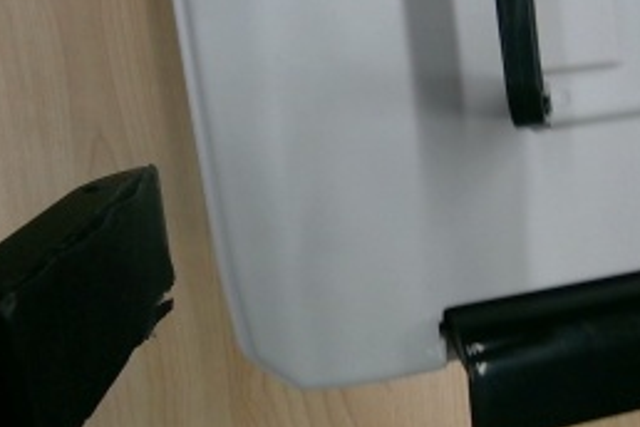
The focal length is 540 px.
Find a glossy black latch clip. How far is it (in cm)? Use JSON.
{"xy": [576, 353], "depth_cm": 13.9}
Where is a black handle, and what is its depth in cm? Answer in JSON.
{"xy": [512, 8], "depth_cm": 12.7}
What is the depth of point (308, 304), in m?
0.14
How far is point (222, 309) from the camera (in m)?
0.28
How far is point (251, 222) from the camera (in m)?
0.14
